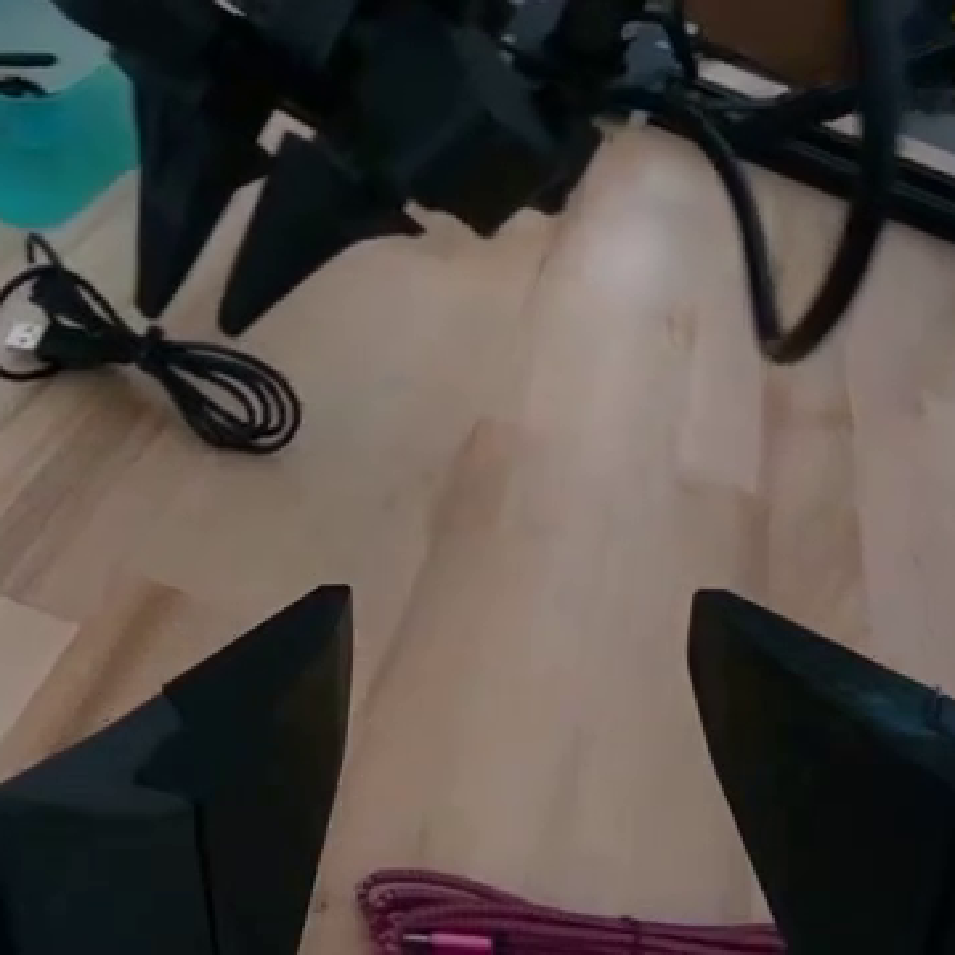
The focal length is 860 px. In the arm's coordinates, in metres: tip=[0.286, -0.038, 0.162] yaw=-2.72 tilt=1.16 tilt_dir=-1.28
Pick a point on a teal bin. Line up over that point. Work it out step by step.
Teal bin: at (14, 157)
Where the gripper would land: below the image
Gap right in the image ≈ -0.172 m
Gap up in the image ≈ 0.294 m
Image right, in the arm's axes = (cos(yaw), sin(yaw)) = (cos(-2.72), sin(-2.72)) = (-0.912, -0.409)
Image up, in the arm's axes = (-sin(yaw), cos(yaw)) = (0.409, -0.912)
Move = gap right × image right + gap up × image up = -0.172 × (-0.912, -0.409) + 0.294 × (0.409, -0.912) = (0.277, -0.198) m
Goal = tip + move = (0.286, -0.038) + (0.277, -0.198) = (0.563, -0.236) m
Distance to move = √(0.277² + (-0.198)²) = 0.340 m
Lined up already (within 0.02 m)? 0.340 ≥ 0.02, so no
